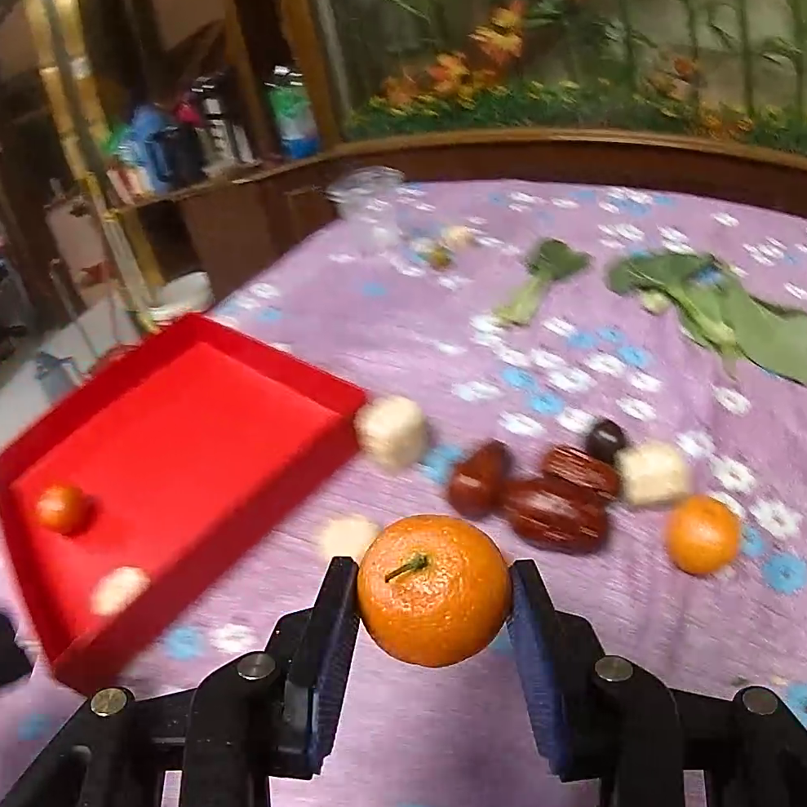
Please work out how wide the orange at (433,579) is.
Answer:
3 centimetres
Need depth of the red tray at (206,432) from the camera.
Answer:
33 centimetres
